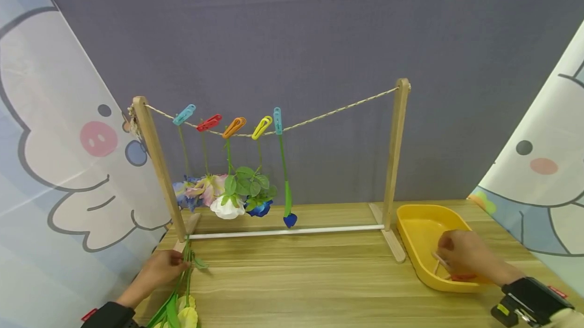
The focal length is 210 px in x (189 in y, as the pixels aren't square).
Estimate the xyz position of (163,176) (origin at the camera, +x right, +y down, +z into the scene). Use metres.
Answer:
(-0.288, 0.030, 0.472)

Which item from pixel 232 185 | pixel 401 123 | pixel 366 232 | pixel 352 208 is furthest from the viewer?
pixel 352 208

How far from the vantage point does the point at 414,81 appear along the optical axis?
478 millimetres

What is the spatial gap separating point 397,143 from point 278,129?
24.3 cm

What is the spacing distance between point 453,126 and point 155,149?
0.71 m

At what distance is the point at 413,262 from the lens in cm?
51.4

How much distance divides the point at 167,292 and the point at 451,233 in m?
0.67

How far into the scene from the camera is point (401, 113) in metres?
0.39

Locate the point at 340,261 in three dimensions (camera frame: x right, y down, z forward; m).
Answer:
(0.124, 0.278, 0.539)

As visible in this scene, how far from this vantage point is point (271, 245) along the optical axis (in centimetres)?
59.0

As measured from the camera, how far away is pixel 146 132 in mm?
409

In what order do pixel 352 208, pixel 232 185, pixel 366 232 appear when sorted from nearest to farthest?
pixel 232 185
pixel 366 232
pixel 352 208

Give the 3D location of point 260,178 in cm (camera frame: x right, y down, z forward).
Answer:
(-7.1, 3.7, 47.2)

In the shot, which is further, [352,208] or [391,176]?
[352,208]

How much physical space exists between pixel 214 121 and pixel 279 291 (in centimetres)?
43.9

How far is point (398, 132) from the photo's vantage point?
0.41 metres

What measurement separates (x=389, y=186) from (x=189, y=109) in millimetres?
468

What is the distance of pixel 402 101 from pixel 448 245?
1.280 ft

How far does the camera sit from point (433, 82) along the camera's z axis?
478 millimetres

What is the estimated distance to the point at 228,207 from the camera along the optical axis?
47.9cm

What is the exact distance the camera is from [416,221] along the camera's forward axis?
0.57 metres

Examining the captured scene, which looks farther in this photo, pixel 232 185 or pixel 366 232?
pixel 366 232

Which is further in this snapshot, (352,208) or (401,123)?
(352,208)
